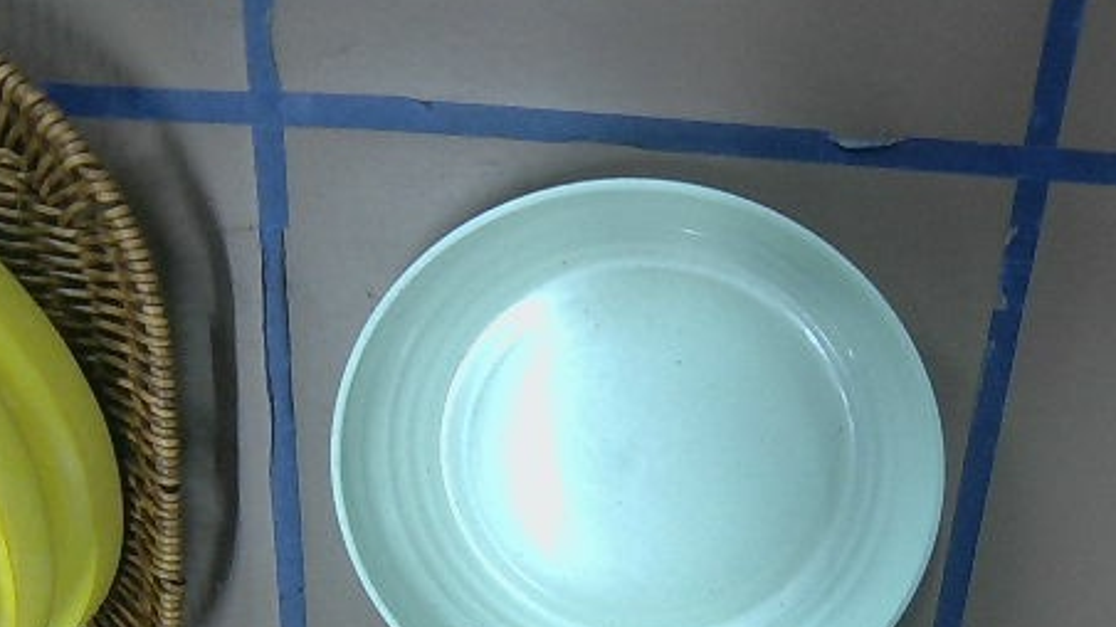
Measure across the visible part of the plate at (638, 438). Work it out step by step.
True span ≈ 19.6 cm
Edge pixels: (332, 464), (941, 464)
Apparent span = 941 - 332 = 609 px
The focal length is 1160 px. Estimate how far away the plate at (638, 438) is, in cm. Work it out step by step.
Depth = focal length × true span / apparent span = 1160 × 19.6 / 609 = 37.3 cm
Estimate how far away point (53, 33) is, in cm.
35.2
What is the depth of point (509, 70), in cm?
34.9
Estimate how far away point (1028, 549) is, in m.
0.40
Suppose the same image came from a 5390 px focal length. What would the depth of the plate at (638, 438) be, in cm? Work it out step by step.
Depth = focal length × true span / apparent span = 5390 × 19.6 / 609 = 173.5 cm
